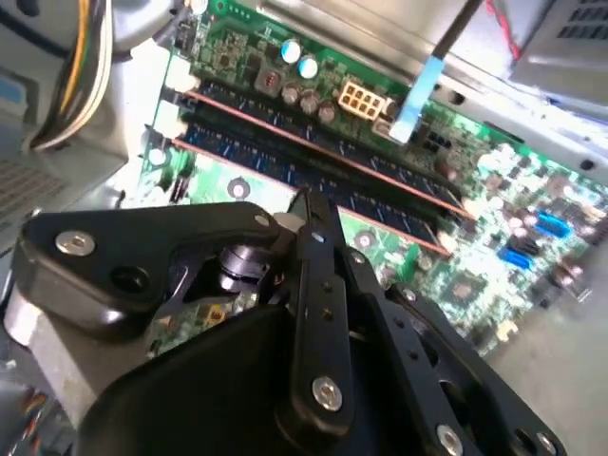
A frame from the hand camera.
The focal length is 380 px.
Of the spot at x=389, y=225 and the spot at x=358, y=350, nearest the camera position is the spot at x=358, y=350.
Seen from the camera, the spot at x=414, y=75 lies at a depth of 18.0 centimetres.
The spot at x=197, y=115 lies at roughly 17.2 centimetres from the camera.
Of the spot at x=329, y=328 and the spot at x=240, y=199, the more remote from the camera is the spot at x=240, y=199.
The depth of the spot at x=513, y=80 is 17.7 centimetres.
